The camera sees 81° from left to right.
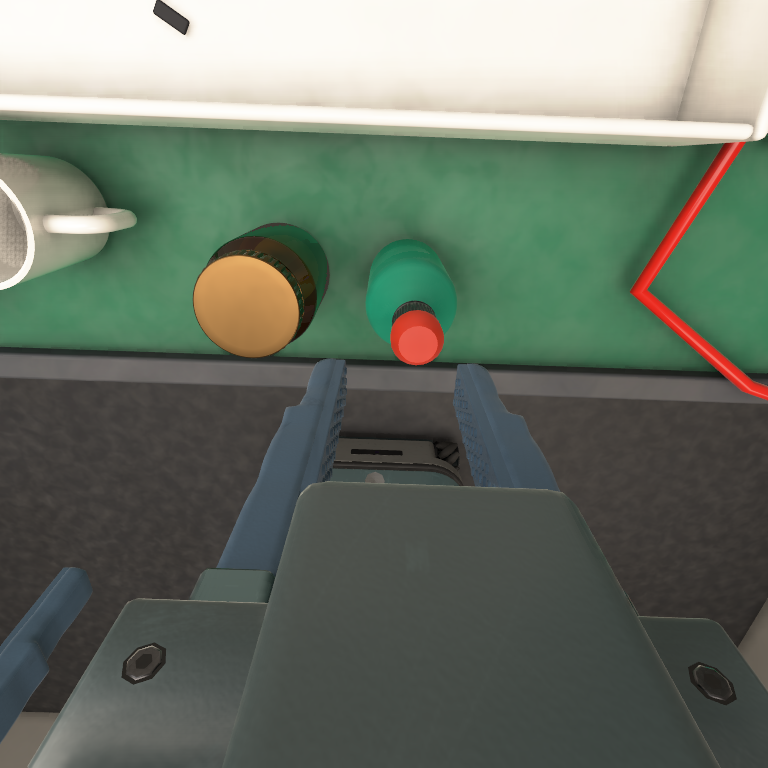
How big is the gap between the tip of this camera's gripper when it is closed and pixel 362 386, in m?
0.23

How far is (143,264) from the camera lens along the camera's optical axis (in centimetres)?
36.5

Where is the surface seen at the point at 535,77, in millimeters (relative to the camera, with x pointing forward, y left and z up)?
(300, -102, 207)

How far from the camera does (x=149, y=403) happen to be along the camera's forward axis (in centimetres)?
128.0

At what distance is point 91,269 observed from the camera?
0.37 m

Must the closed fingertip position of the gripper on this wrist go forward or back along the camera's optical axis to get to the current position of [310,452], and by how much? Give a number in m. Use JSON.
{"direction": "back", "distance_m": 0.058}

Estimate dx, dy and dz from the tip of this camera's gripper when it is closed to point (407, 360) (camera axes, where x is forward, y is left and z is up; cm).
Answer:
(6.3, -0.6, 1.1)

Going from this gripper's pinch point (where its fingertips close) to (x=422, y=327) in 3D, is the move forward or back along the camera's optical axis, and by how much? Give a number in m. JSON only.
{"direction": "forward", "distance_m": 0.054}

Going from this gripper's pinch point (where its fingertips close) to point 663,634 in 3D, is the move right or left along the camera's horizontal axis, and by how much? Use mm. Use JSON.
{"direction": "right", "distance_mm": 30}

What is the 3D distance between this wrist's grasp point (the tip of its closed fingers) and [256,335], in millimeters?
139

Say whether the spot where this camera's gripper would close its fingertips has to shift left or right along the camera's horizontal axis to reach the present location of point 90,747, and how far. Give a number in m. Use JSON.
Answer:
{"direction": "left", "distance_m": 0.036}

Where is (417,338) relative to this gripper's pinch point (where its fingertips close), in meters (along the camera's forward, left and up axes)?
(0.057, -0.011, 0.022)

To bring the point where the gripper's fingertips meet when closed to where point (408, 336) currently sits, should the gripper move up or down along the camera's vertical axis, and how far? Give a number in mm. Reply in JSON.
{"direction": "up", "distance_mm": 23}

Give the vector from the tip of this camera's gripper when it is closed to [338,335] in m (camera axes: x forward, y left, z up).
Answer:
(0.222, 0.046, 0.042)

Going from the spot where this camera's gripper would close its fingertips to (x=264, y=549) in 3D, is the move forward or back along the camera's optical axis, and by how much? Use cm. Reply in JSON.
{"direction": "back", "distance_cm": 8.7}

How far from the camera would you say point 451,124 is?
9.54 inches

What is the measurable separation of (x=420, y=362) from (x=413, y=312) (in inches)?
1.03

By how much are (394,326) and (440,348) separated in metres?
0.03

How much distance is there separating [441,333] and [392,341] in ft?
0.08

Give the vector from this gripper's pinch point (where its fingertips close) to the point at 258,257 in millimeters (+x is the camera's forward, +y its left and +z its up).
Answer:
(88, 78, 72)
